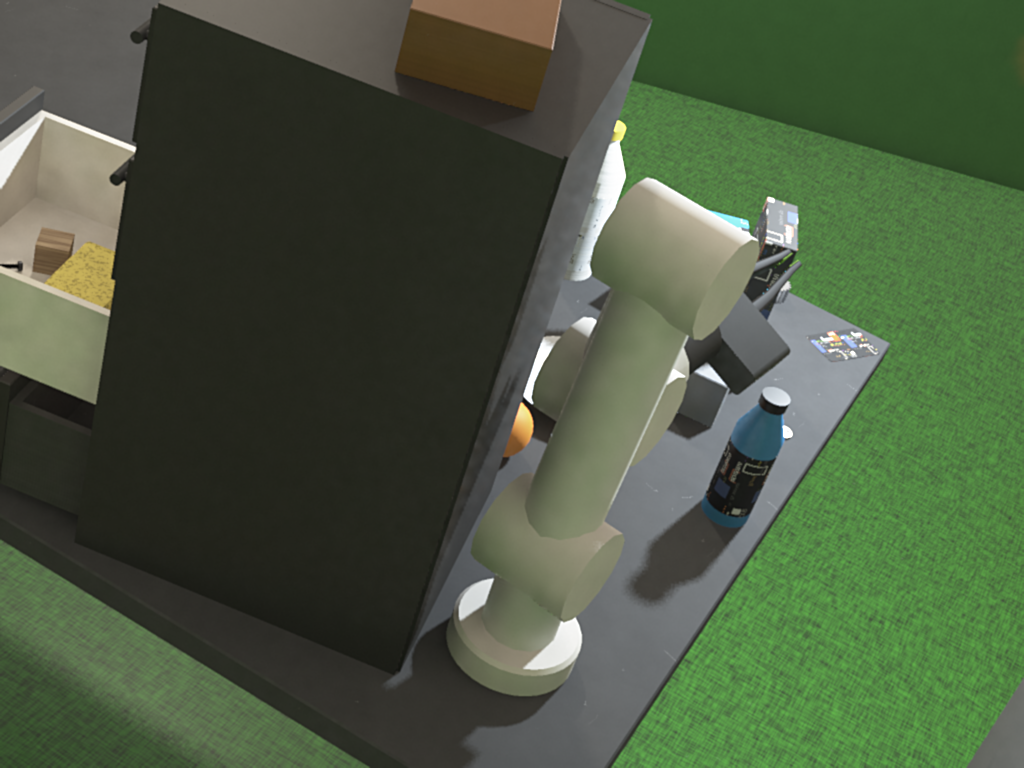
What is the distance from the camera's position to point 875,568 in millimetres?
3354

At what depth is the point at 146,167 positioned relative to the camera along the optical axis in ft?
4.331

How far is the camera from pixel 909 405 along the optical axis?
3851 millimetres

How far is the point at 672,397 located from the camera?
1486 millimetres

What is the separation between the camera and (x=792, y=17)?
4651 mm

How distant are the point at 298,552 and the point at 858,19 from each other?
3531mm

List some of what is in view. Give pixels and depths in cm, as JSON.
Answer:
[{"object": "bottle", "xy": [747, 461], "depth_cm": 177.2}]

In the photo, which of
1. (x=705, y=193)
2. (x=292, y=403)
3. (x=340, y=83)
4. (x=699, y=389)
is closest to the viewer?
(x=340, y=83)

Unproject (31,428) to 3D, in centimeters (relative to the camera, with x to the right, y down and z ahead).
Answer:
(-42.6, 3.9, 152.6)

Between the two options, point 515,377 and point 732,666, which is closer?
point 515,377

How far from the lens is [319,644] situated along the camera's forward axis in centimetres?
153.7

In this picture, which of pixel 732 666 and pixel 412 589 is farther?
pixel 732 666

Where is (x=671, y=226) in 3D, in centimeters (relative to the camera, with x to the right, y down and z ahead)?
(12.4, -12.2, 133.6)

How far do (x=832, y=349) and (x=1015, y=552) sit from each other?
154.4cm

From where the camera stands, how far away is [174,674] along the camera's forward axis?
267.8 cm

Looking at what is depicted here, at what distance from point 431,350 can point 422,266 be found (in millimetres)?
73

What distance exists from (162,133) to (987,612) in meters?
2.441

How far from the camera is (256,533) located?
58.57 inches
